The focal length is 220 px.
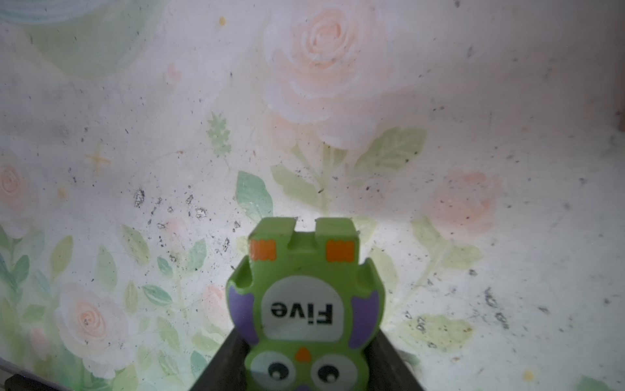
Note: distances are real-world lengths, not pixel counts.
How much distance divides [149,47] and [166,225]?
0.151m

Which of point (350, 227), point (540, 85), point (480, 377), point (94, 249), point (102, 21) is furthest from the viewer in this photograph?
point (94, 249)

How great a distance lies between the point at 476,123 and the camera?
0.149 meters

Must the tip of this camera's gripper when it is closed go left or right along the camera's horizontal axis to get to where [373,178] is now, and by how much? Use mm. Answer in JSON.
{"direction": "right", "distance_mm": 52}

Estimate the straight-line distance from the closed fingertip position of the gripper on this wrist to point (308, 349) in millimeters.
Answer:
18

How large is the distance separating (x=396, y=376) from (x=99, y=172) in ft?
0.976

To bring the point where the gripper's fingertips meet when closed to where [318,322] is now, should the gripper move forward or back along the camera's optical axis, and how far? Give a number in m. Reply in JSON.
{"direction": "back", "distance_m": 0.019}

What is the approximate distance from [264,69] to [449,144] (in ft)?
0.492

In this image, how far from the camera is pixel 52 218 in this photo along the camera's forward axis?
24.6 cm

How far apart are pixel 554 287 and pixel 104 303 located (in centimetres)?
41.2

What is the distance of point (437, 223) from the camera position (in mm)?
162

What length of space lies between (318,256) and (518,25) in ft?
0.626

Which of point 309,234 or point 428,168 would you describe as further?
point 428,168

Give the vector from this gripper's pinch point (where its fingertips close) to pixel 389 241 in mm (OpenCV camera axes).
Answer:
(66, -25, 76)

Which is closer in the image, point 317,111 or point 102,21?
point 317,111

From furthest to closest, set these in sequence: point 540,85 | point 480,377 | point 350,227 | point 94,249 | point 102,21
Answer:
point 94,249 → point 102,21 → point 480,377 → point 540,85 → point 350,227

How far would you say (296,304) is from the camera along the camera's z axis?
0.074m

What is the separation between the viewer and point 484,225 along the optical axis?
0.155 metres

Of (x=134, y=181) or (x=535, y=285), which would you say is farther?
(x=134, y=181)

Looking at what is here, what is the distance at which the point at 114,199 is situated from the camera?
0.224 m

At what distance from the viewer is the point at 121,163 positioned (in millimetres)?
216

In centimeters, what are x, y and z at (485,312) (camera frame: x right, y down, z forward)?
(13.3, 7.3, 16.2)

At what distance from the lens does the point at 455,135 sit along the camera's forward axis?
0.153 metres

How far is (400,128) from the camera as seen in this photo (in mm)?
159

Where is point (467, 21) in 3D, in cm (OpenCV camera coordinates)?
(10.5, -11.3, 14.3)

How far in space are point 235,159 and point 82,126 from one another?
17.1 centimetres

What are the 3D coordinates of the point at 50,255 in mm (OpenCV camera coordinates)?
(-299, 52, 254)
